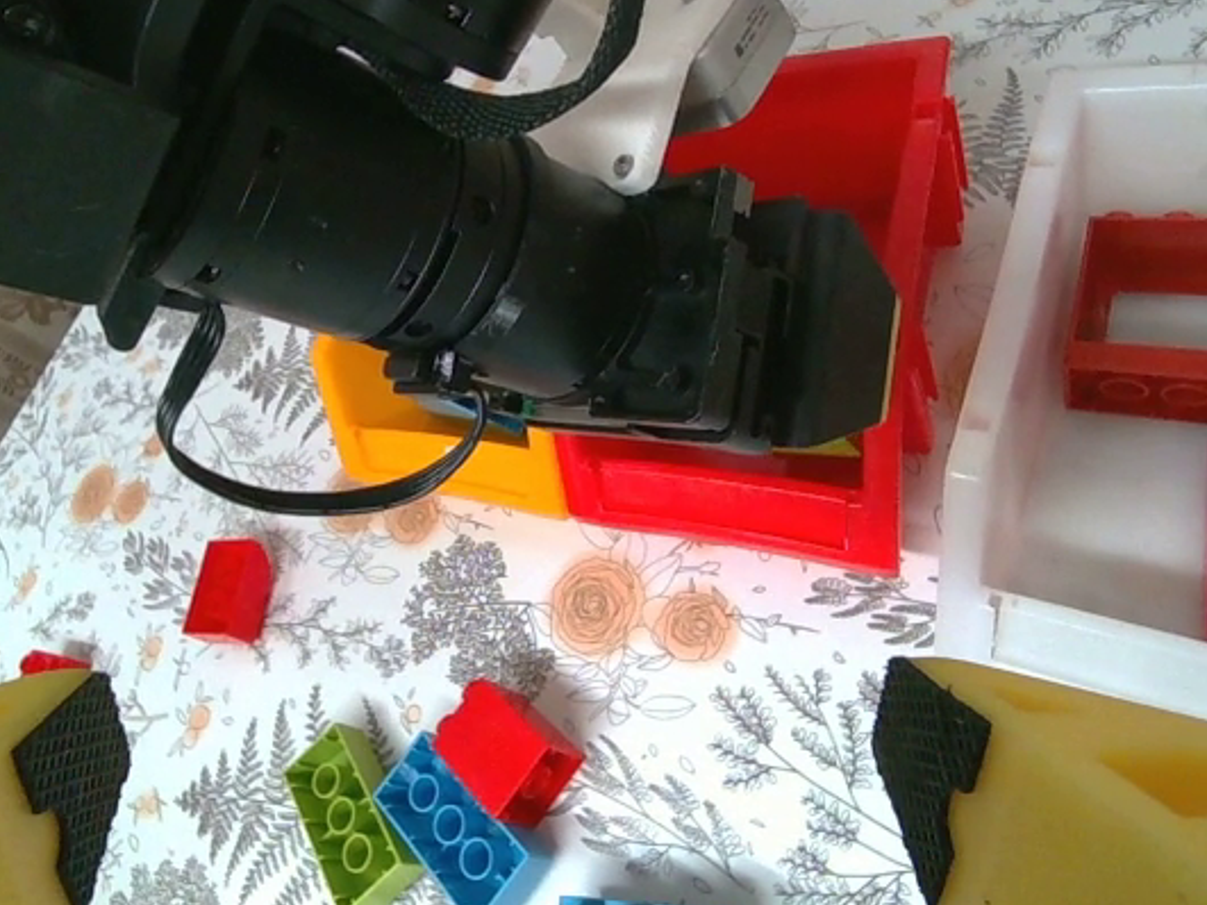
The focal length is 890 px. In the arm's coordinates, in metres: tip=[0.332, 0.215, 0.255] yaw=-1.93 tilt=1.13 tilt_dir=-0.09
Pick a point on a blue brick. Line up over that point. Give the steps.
Blue brick: pixel (478, 858)
Going straight down, the gripper lands at: (893, 888)
Error right in the picture: about -0.133 m
Error up in the picture: about 0.016 m
Picture right, in the arm's axes = (cos(yaw), sin(yaw)) = (cos(-1.93), sin(-1.93)) = (-0.352, -0.936)
Picture up, in the arm's axes = (-sin(yaw), cos(yaw)) = (0.936, -0.352)
Move = error right * picture right + error up * picture up = -0.133 * (-0.352, -0.936) + 0.016 * (0.936, -0.352) = (0.062, 0.119) m
Goal = tip + move = (0.332, 0.215) + (0.062, 0.119) = (0.394, 0.334) m
Length of the move = sqrt(0.062^2 + 0.119^2) = 0.134 m
Lined up to begin with (within 0.02 m)? 0.134 >= 0.02, so no
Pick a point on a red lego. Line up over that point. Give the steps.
Red lego: pixel (498, 744)
Going straight down, the gripper lands at: (893, 888)
Error right in the picture: about -0.116 m
Error up in the picture: about 0.049 m
Picture right, in the arm's axes = (cos(yaw), sin(yaw)) = (cos(-1.93), sin(-1.93)) = (-0.352, -0.936)
Picture up, in the arm's axes = (-sin(yaw), cos(yaw)) = (0.936, -0.352)
Move = error right * picture right + error up * picture up = -0.116 * (-0.352, -0.936) + 0.049 * (0.936, -0.352) = (0.087, 0.091) m
Goal = tip + move = (0.332, 0.215) + (0.087, 0.091) = (0.419, 0.306) m
Length of the move = sqrt(0.087^2 + 0.091^2) = 0.126 m
Lined up to begin with (within 0.02 m)? 0.126 >= 0.02, so no
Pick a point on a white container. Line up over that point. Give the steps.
White container: pixel (1076, 510)
Going straight down, the gripper lands at: (893, 888)
Error right in the picture: about 0.084 m
Error up in the picture: about 0.101 m
Picture right, in the arm's axes = (cos(yaw), sin(yaw)) = (cos(-1.93), sin(-1.93)) = (-0.352, -0.936)
Picture up, in the arm's axes = (-sin(yaw), cos(yaw)) = (0.936, -0.352)
Move = error right * picture right + error up * picture up = 0.084 * (-0.352, -0.936) + 0.101 * (0.936, -0.352) = (0.065, -0.114) m
Goal = tip + move = (0.332, 0.215) + (0.065, -0.114) = (0.397, 0.101) m
Length of the move = sqrt(0.065^2 + (-0.114)^2) = 0.131 m
Lined up to begin with (within 0.02 m)? 0.131 >= 0.02, so no
